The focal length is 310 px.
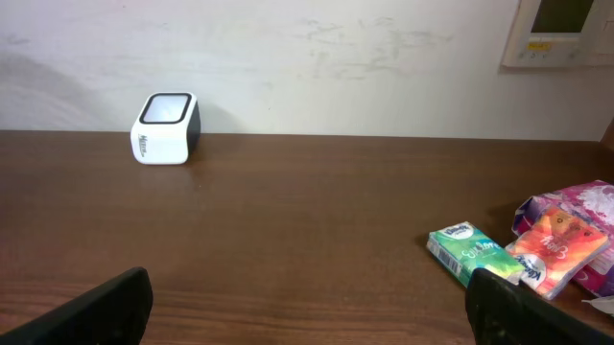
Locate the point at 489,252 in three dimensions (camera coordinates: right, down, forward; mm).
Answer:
(180, 79, 300)

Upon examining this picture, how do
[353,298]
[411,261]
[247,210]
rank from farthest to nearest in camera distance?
[247,210] > [411,261] > [353,298]

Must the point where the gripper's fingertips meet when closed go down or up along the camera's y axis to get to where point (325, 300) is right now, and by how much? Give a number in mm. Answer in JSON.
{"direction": "down", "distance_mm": 85}

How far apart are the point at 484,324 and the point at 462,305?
9.31 inches

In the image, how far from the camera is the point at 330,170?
1.673ft

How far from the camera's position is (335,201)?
0.43m

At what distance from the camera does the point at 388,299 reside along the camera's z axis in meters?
0.29

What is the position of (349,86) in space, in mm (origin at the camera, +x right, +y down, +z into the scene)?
(86, -160, 589)

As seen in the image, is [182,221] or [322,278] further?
[182,221]

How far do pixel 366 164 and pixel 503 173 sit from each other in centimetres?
22.2

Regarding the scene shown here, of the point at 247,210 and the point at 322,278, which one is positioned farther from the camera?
the point at 247,210

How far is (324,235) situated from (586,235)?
0.25 meters

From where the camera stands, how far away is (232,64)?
1.891 ft

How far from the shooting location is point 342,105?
1.994 ft

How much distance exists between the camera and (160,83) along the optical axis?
0.60 metres

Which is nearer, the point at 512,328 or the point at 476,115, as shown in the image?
the point at 512,328

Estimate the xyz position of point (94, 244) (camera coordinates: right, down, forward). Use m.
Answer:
(-0.238, 0.084, 0.350)

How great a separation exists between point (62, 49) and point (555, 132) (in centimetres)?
96.6

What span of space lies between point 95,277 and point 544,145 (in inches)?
29.99

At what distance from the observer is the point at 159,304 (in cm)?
28.3

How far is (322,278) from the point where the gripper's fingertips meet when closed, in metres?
0.23

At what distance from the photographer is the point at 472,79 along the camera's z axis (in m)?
0.57

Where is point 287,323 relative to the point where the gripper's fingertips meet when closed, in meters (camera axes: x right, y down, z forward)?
(-0.014, 0.096, 0.173)

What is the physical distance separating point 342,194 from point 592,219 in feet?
0.88

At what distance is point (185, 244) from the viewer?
1.153 feet

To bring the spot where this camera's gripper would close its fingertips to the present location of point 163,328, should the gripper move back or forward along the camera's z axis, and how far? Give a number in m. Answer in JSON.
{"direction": "forward", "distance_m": 0.167}

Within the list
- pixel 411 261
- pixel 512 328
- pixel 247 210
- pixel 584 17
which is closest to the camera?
pixel 512 328
